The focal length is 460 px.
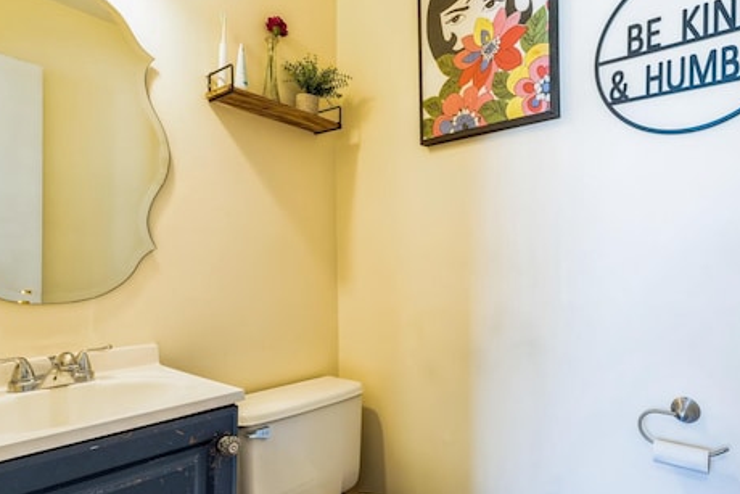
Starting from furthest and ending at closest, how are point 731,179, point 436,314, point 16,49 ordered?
point 436,314 > point 16,49 > point 731,179

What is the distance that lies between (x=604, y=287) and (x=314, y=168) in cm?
109

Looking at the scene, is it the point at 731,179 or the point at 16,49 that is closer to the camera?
the point at 731,179

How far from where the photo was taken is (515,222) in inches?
51.6

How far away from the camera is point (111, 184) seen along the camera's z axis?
1.28 metres

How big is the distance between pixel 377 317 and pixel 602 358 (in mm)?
783

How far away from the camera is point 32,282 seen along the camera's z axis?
115 cm

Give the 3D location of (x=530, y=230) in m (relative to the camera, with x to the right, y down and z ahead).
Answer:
(0.46, -0.05, 1.28)

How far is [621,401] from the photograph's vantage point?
3.67 feet

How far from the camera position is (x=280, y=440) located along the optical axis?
134 cm

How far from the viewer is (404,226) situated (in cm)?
160

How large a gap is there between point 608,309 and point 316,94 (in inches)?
46.0

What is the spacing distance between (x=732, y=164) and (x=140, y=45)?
1.52m

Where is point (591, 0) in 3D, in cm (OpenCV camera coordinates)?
(58, -65, 116)

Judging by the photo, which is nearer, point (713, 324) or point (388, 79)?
point (713, 324)

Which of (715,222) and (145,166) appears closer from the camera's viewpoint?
(715,222)

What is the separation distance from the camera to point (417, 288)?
1560 mm

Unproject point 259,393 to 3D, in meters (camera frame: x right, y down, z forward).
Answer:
(-0.35, 0.47, 1.51)

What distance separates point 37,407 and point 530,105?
4.64ft

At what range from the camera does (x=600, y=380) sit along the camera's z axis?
45.4 inches

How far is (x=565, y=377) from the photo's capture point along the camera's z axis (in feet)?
4.00

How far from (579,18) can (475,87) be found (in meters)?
0.33

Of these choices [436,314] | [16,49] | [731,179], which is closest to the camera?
[731,179]
